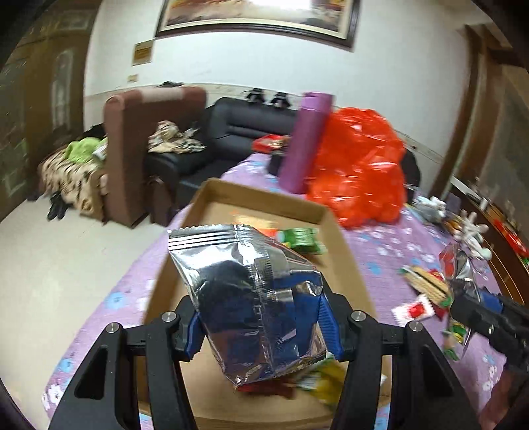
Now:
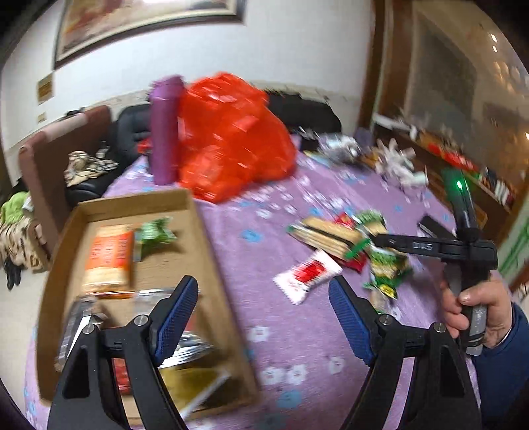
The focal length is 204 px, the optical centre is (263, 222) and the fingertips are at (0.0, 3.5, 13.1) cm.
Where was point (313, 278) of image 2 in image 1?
[419, 315]
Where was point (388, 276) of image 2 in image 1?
[462, 326]
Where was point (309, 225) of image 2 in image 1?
[416, 271]
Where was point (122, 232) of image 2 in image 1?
[266, 227]
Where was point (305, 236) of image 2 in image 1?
[413, 279]
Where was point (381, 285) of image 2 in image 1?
[454, 333]
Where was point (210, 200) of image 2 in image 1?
[342, 224]
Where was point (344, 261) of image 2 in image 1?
[438, 307]
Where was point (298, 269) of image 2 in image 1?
[410, 305]
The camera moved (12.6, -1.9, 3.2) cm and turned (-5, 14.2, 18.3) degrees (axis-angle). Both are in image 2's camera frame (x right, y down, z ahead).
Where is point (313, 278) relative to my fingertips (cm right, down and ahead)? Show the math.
In image 1: (419, 315)
Lens distortion: too large to triangulate
Estimated depth ~ 22.1 cm
Right of the camera ~ 5.7 cm
Down from the camera ~ 6.3 cm
Offset = (right, down, depth) - fingertips = (5.7, 6.3, 22.1) - (0.0, 3.5, 13.1) = (5.7, 2.8, 9.0) cm
Would closing now pinch that exact spot? no
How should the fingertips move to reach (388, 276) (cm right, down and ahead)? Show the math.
In image 1: (462, 326)
Lens distortion: too large to triangulate
Estimated depth ~ 20.9 cm
Right of the camera ~ 15.3 cm
Down from the camera ~ 6.6 cm
Offset = (right, down, depth) - fingertips = (15.3, 6.6, 20.9) - (0.0, 3.5, 13.1) = (15.3, 3.1, 7.8) cm
Would closing now pinch that exact spot? no
